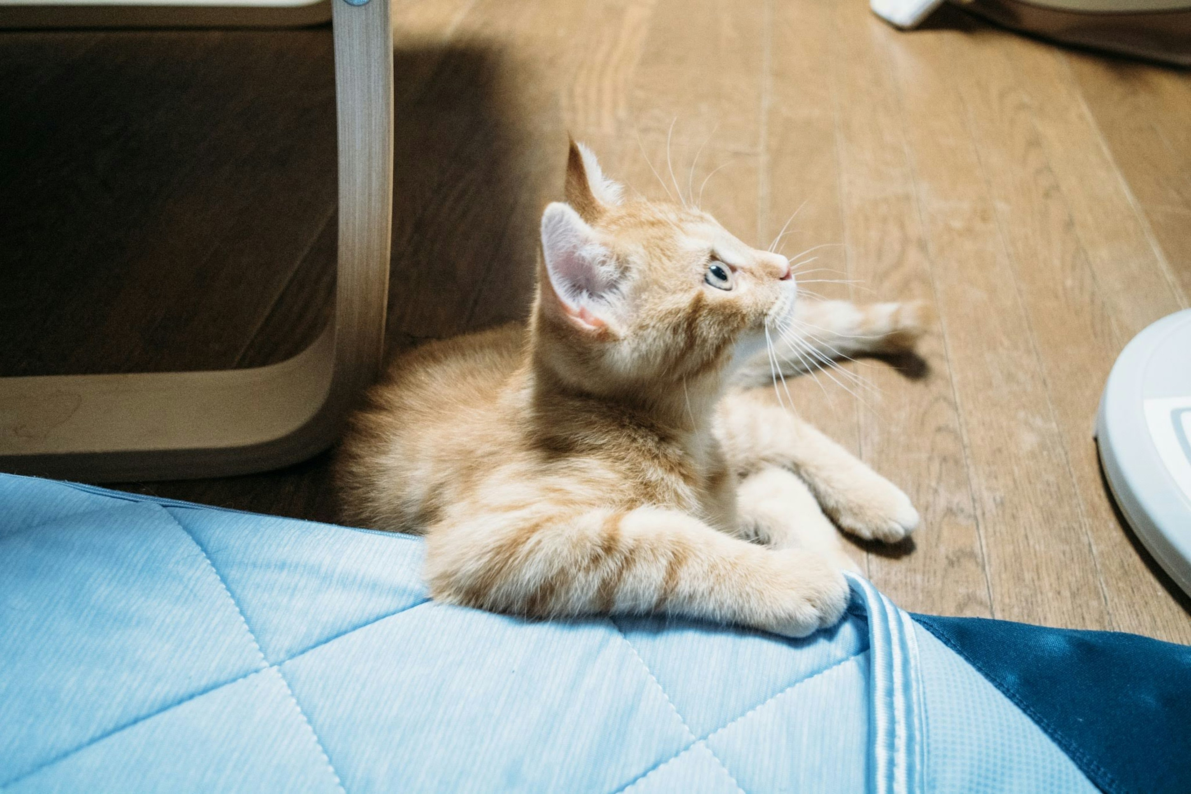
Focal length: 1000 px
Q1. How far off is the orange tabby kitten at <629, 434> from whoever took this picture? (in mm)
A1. 400 mm

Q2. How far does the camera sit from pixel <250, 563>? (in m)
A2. 0.36 m

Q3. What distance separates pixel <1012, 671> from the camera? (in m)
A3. 0.35 m

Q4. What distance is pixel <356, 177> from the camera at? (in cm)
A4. 40 cm

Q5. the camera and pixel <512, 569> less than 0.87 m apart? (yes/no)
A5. yes

